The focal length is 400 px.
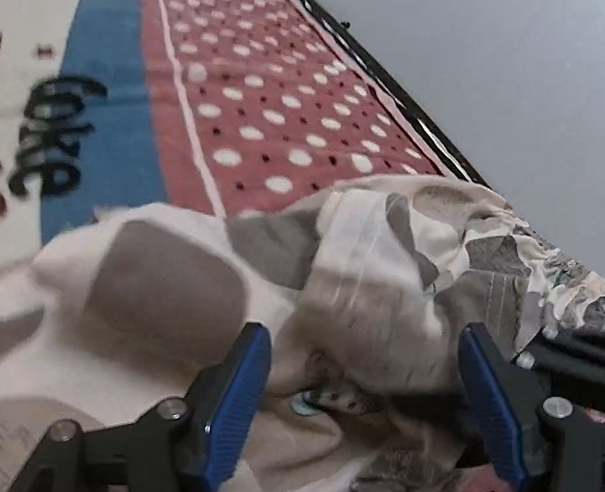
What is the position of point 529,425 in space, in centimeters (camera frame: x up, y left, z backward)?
(-3.8, -4.5, -6.6)

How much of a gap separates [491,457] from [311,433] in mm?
84

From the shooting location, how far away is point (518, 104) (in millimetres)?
1373

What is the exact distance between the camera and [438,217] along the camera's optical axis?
0.308 meters

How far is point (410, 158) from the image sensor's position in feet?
1.254

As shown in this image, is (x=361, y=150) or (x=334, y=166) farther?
(x=361, y=150)

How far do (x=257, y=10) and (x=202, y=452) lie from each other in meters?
0.579

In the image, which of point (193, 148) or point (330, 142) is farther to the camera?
point (330, 142)

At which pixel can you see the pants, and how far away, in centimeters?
[186, 309], 13.2 centimeters

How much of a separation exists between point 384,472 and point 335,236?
0.321 ft

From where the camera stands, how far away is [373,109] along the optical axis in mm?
430

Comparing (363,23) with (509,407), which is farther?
(363,23)

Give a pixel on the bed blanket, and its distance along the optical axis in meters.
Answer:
(270, 101), 0.347 meters

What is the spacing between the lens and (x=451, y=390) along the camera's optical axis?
0.118m

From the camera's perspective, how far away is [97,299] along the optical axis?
128 millimetres

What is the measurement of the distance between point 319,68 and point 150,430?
446 mm

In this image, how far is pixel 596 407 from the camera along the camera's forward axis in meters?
0.127

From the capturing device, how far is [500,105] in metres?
1.443

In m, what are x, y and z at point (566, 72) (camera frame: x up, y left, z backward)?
(0.669, -0.992, -1.174)
